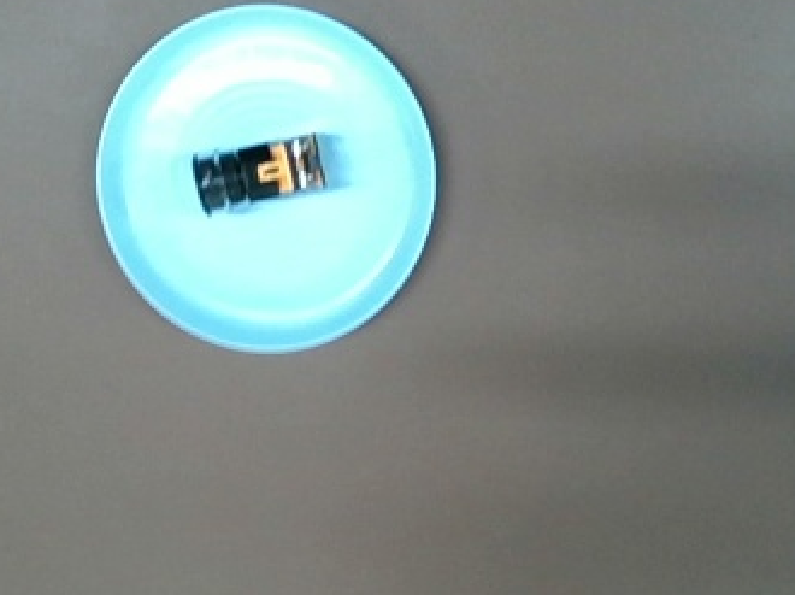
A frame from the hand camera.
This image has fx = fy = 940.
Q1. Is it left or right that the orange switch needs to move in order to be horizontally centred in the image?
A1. right

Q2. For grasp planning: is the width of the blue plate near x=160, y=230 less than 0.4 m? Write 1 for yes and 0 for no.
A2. 1

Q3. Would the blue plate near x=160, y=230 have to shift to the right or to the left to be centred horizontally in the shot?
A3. right

